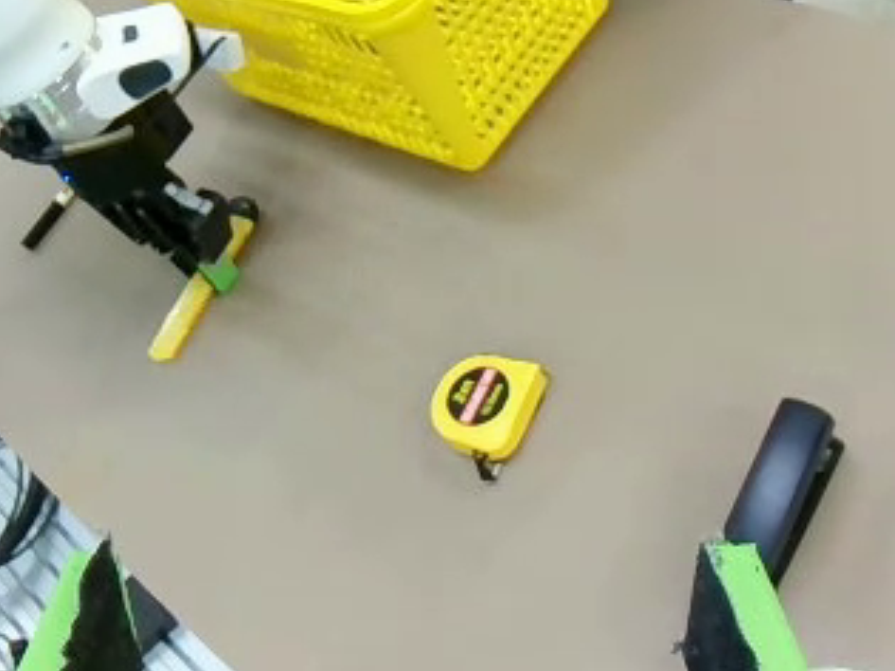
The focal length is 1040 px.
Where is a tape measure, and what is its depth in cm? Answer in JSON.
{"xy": [484, 408], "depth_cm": 58.2}
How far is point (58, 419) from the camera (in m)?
0.830
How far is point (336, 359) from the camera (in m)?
0.725
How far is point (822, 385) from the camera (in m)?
0.530
